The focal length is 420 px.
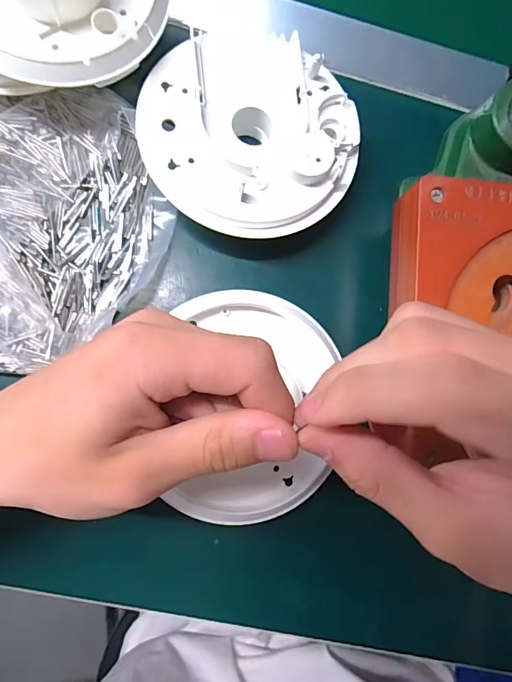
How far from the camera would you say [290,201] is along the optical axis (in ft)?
0.766

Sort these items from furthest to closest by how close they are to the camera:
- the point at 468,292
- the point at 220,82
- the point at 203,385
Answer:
the point at 220,82 > the point at 468,292 > the point at 203,385

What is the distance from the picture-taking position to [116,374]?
0.409 ft

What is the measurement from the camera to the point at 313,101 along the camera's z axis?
9.41 inches

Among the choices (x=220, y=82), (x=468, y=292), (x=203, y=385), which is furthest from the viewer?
(x=220, y=82)

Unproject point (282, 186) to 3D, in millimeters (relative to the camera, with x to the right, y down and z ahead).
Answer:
(15, -86, 232)

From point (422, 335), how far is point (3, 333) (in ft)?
0.705

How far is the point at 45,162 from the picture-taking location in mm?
242

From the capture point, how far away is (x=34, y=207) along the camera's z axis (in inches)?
9.42

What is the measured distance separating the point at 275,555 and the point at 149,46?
0.293m

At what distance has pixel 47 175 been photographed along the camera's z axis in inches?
9.53

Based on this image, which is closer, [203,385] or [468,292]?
[203,385]

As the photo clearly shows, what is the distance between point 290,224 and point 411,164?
3.79 inches

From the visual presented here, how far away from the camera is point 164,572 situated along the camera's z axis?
247 mm

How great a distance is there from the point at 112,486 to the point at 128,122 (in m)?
0.196

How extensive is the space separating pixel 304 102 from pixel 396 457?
0.205 m

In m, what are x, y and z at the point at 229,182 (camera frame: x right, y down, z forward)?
(-0.014, -0.087, 0.227)

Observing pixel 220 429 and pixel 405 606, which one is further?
pixel 405 606

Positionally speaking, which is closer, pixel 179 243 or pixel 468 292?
pixel 468 292

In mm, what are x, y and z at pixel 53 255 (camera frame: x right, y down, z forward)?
(-116, -49, 238)

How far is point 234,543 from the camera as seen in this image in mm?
241

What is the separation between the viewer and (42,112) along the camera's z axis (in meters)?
0.241

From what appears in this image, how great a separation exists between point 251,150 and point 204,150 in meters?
0.026
